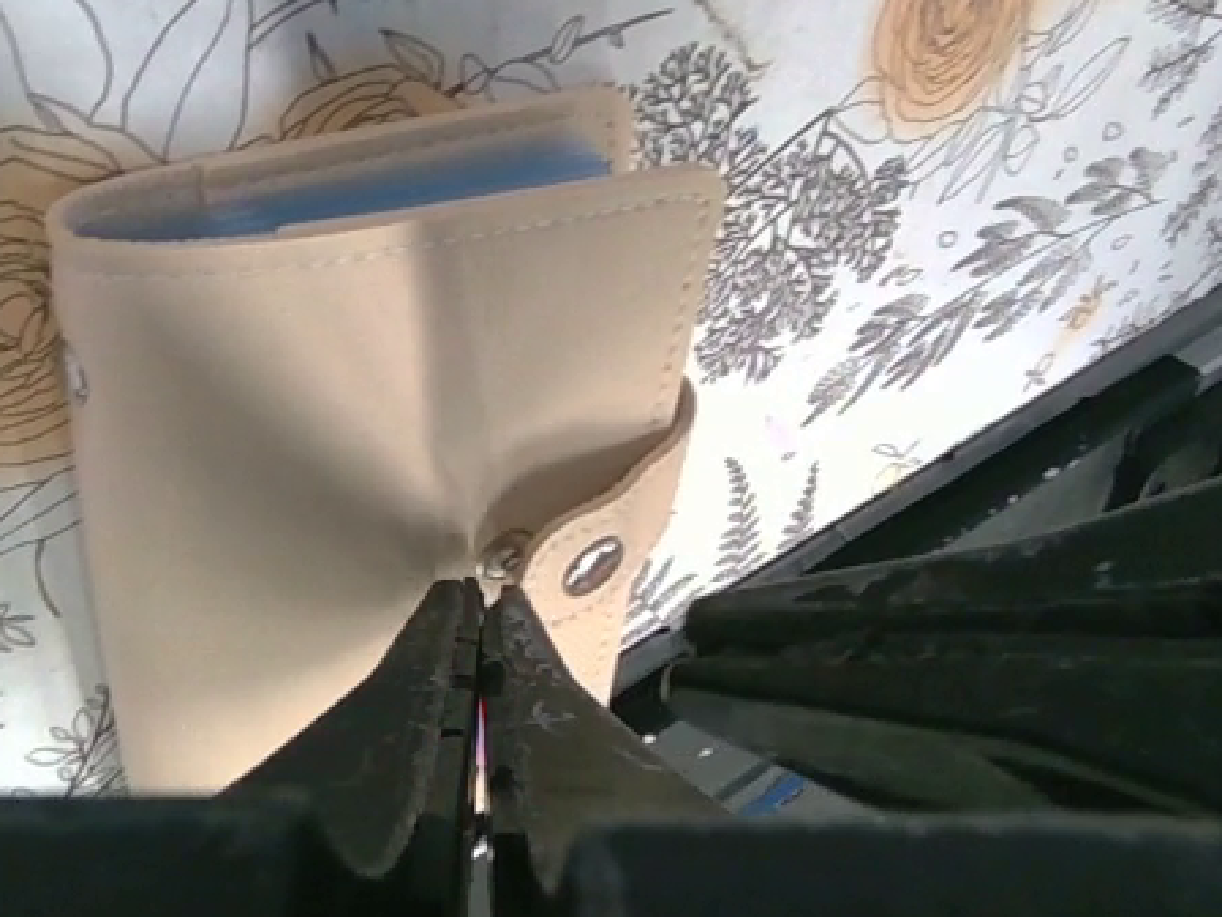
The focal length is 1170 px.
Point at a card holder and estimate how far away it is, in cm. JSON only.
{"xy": [387, 412], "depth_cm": 12.6}
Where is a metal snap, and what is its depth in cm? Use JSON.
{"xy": [594, 567], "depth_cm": 15.6}
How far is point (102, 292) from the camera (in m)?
0.109
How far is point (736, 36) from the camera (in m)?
0.157
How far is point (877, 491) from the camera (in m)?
0.254
